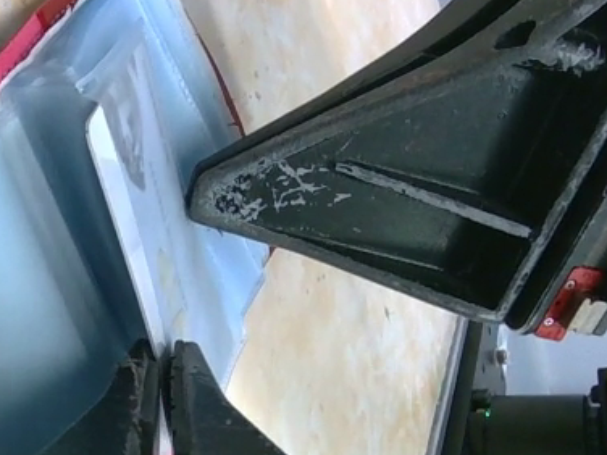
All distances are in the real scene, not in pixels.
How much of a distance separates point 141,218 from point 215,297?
0.045m

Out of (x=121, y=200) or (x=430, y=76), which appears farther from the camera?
(x=430, y=76)

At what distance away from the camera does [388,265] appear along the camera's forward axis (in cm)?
18.1

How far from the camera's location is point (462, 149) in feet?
0.572

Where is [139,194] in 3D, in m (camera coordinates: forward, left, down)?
(0.143, 0.034, -0.007)

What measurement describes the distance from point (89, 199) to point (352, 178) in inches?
2.66

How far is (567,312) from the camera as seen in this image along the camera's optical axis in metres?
0.176

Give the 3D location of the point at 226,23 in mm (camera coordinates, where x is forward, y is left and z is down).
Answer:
(231, 26, -67)

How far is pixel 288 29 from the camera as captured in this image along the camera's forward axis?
27.9 centimetres

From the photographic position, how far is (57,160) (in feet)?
0.412

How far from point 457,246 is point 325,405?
0.349 feet

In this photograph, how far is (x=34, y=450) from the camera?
0.373 ft

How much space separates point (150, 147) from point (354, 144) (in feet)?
0.157

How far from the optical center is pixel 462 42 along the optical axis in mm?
181

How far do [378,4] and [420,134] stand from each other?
24.9cm

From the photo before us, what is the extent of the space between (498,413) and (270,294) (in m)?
0.233

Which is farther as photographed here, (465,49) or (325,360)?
(325,360)

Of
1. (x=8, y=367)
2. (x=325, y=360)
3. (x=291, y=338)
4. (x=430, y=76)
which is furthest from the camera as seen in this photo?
(x=325, y=360)

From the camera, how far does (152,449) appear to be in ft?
0.275

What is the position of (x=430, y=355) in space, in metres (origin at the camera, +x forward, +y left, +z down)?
(0.405, -0.068, 0.072)

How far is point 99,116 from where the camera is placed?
0.124 m

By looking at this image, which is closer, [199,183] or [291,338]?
[199,183]

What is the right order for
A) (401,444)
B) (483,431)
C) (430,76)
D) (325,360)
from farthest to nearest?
(483,431)
(401,444)
(325,360)
(430,76)
